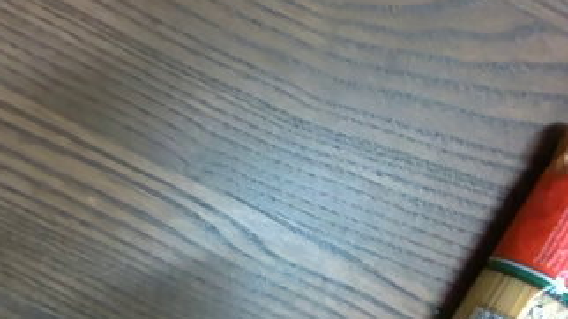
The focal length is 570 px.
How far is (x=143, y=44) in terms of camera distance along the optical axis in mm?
221

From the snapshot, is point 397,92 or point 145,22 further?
point 397,92

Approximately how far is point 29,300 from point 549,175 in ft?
0.677

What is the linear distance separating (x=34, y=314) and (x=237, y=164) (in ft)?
0.320

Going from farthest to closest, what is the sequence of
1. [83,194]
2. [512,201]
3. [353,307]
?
[512,201]
[353,307]
[83,194]

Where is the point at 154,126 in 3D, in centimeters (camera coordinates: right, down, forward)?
(-5.1, -1.3, 22.0)

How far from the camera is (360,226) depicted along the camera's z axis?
0.777 ft

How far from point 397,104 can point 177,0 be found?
0.319 ft

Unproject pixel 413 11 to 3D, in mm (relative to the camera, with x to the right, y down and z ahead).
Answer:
(50, -59, 251)

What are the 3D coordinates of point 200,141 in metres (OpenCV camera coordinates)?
(-0.033, -0.007, 0.224)

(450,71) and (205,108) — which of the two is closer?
(205,108)

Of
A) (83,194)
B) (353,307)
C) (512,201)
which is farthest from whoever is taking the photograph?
(512,201)

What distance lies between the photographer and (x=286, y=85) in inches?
9.23

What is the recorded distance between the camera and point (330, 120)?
0.238 m

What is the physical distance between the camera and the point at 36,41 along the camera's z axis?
21.1 centimetres

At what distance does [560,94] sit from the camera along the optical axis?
26.4 centimetres

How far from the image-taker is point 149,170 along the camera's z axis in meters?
0.218

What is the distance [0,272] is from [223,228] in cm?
8.7

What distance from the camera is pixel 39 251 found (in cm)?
20.4

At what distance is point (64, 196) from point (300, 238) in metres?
0.094

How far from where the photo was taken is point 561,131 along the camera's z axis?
0.860ft

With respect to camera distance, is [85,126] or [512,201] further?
[512,201]

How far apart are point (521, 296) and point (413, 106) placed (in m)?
0.083
